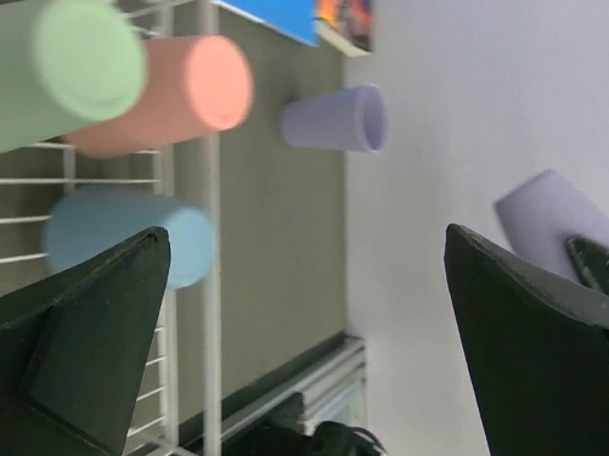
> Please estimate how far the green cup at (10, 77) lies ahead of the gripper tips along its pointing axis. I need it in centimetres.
8.8
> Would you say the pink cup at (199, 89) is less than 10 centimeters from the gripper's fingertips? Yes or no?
No.
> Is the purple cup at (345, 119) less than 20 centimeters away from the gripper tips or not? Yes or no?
No.
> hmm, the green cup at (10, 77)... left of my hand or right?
left
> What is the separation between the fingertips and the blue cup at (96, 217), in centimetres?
21.5
